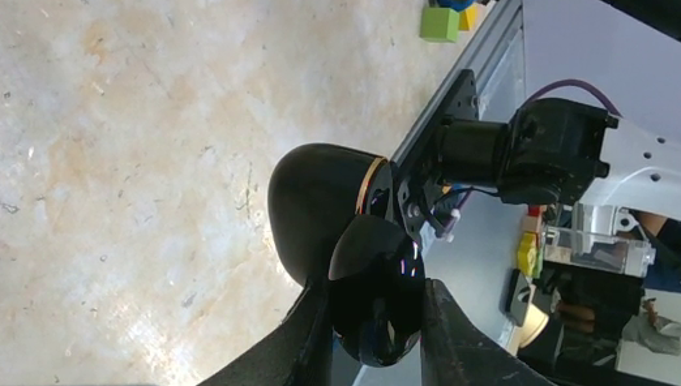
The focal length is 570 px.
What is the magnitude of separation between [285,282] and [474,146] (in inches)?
9.09

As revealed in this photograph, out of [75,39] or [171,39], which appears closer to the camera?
[75,39]

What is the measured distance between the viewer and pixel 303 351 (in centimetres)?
9.5

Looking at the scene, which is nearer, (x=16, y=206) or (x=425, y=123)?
(x=16, y=206)

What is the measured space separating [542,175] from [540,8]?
0.374m

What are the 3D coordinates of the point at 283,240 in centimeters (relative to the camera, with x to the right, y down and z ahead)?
(-1.5, 1.3, 15.1)

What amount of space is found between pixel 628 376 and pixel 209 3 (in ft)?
14.467

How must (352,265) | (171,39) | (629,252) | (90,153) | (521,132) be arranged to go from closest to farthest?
1. (352,265)
2. (90,153)
3. (171,39)
4. (521,132)
5. (629,252)

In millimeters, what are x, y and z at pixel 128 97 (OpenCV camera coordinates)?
(-90, -41, 249)

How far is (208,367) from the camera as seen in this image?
316 millimetres

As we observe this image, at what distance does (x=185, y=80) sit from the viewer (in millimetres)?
276

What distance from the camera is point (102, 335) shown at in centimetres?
25.3

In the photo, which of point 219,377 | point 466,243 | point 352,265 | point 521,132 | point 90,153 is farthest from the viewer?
point 466,243

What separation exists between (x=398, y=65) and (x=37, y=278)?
32.4 centimetres

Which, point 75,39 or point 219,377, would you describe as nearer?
point 219,377

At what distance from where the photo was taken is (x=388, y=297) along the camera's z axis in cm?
13.2

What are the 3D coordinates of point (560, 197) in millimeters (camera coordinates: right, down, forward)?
(186, 4, 466)

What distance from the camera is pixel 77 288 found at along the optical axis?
0.240 metres

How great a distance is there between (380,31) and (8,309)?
313 mm

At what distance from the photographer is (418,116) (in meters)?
0.512

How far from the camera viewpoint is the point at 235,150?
311mm

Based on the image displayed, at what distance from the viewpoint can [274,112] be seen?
337mm

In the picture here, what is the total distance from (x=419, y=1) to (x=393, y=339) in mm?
403
